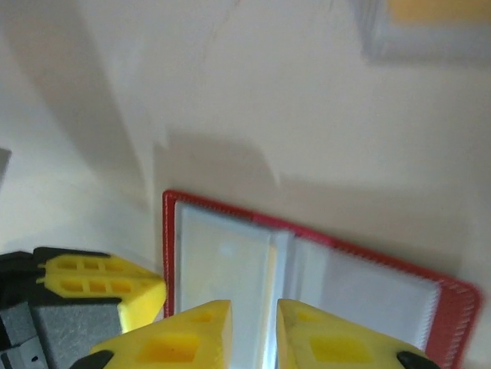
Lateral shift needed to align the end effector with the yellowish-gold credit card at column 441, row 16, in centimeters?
That's 6.2 cm right.
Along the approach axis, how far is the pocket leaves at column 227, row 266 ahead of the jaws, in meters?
0.068 m in the pointing direction.
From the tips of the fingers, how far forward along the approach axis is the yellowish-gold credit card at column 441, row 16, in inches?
Approx. 2.2 in.
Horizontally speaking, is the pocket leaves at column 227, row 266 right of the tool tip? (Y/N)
N
